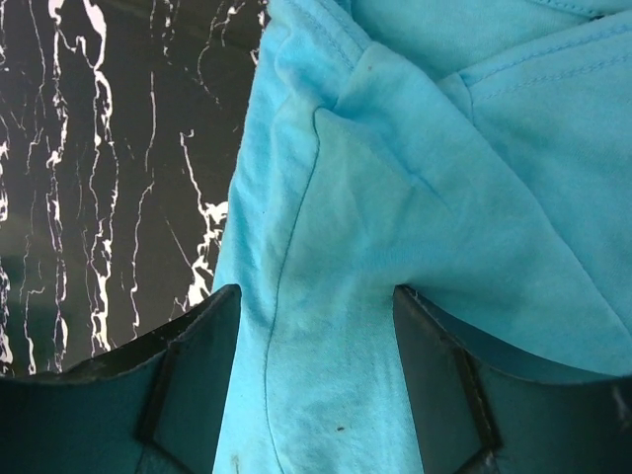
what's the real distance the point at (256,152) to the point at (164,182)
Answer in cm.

It comes to 8.3 centimetres.

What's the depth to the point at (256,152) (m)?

0.164 metres, roughly.

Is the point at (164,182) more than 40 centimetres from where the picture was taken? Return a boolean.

False

